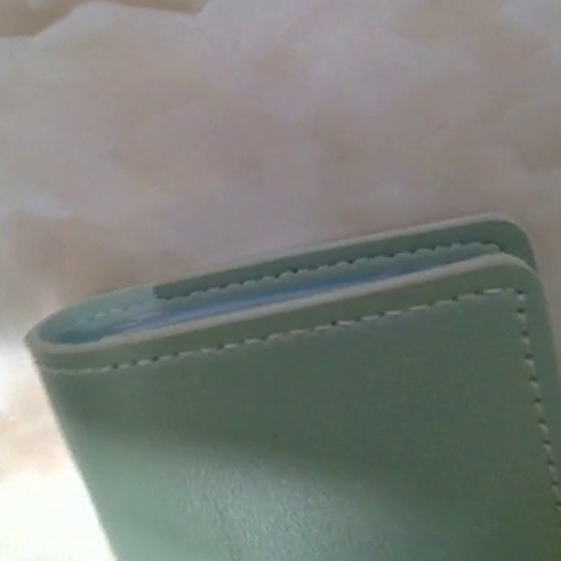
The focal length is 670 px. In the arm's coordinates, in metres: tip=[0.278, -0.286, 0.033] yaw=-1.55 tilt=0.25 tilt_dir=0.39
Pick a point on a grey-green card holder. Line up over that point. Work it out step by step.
Grey-green card holder: at (321, 431)
Where the gripper would land: (281, 442)
Gap right in the image ≈ 0.006 m
Gap up in the image ≈ 0.005 m
Image right, in the arm's axes = (cos(yaw), sin(yaw)) = (cos(-1.55), sin(-1.55)) = (0.021, -1.000)
Image up, in the arm's axes = (-sin(yaw), cos(yaw)) = (1.000, 0.021)
Move = gap right * image right + gap up * image up = 0.006 * (0.021, -1.000) + 0.005 * (1.000, 0.021) = (0.005, -0.006) m
New position = tip + move = (0.278, -0.286) + (0.005, -0.006) = (0.283, -0.292) m
Distance to move = sqrt(0.005^2 + (-0.006)^2) = 0.008 m
Lined up already (within 0.02 m)? 0.008 < 0.02, so yes
